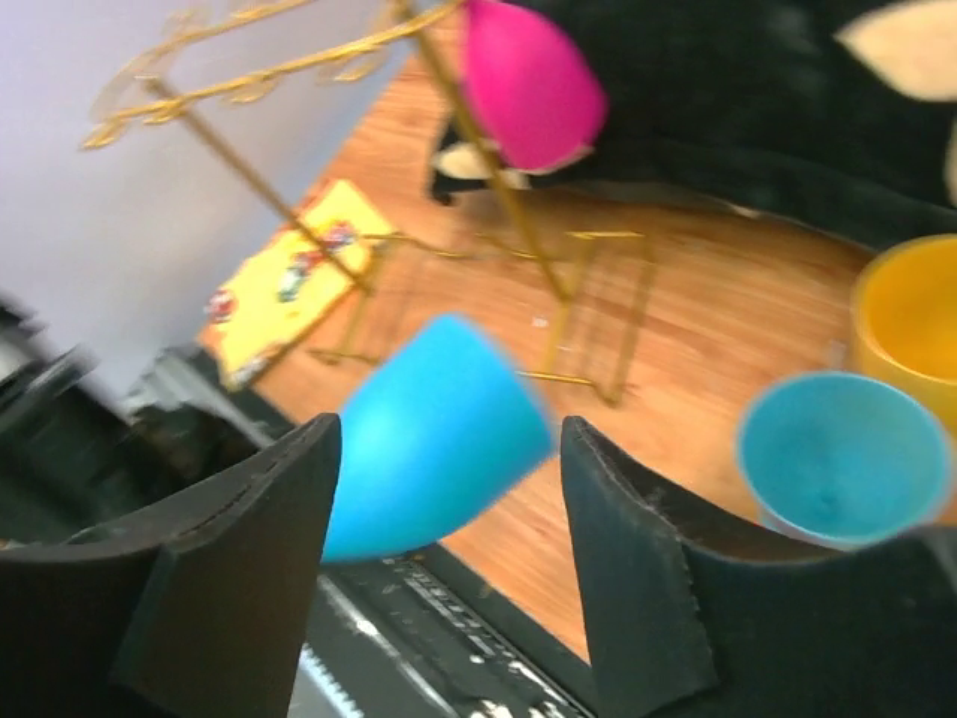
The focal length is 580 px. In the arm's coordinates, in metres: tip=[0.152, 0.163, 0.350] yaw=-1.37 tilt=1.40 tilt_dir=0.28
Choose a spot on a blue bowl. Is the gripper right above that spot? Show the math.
Blue bowl: at (845, 459)
Spot straight below the gripper: (669, 592)
Gap right in the picture: about 0.121 m
Gap up in the picture: about 0.053 m
Picture right, in the arm's axes = (cos(yaw), sin(yaw)) = (cos(-1.37), sin(-1.37)) = (0.199, -0.980)
Picture up, in the arm's axes = (-sin(yaw), cos(yaw)) = (0.980, 0.199)
Move = gap right * picture right + gap up * picture up = 0.121 * (0.199, -0.980) + 0.053 * (0.980, 0.199) = (0.076, -0.108) m
New position = tip + move = (0.152, 0.163) + (0.076, -0.108) = (0.228, 0.055) m
Length of the move = sqrt(0.076^2 + (-0.108)^2) = 0.132 m
Lined up (within 0.02 m)? 0.132 >= 0.02, so no
